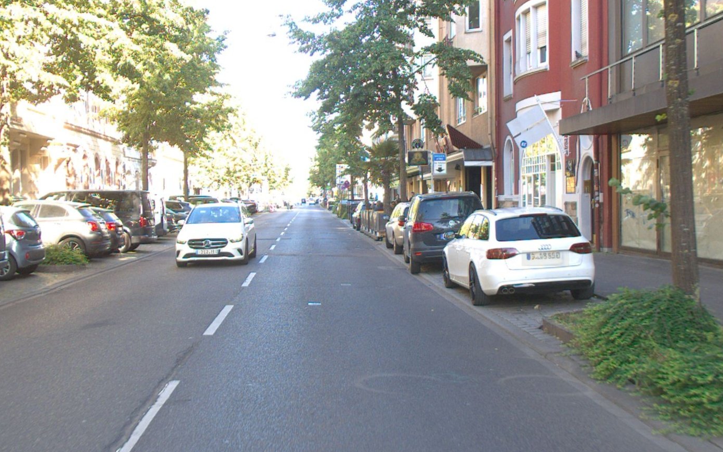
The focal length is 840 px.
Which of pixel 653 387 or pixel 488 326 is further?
pixel 488 326

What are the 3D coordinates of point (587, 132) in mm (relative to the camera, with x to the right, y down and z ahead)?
(6138, -2411, 23010)

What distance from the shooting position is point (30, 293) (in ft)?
51.1

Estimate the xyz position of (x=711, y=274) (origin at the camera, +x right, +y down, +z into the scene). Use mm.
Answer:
(3091, 404, 7554)

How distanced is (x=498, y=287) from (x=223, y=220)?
44.6ft

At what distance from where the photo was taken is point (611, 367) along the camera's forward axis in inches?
300

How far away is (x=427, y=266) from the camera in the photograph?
65.2ft

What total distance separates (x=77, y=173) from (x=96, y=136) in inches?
186

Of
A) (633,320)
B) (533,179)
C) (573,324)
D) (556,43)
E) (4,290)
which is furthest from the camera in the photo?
(533,179)

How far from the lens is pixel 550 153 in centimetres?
2968

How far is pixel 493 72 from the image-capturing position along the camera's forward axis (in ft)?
110

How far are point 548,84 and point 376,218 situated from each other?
34.4 ft

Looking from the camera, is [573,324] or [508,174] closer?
[573,324]

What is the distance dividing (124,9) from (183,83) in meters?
18.2

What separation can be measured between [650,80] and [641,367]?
506 inches

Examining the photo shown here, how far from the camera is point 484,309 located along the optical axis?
12246mm

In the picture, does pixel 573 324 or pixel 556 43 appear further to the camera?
pixel 556 43

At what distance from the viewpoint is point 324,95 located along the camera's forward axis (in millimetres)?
32502

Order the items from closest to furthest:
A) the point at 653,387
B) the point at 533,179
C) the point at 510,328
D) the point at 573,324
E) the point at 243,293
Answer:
the point at 653,387 → the point at 573,324 → the point at 510,328 → the point at 243,293 → the point at 533,179

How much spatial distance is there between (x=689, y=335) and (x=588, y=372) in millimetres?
926

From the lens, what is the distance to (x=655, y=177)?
1858 centimetres

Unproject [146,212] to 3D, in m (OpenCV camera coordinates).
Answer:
(-6.96, -0.42, 27.22)

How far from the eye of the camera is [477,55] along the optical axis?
3439cm
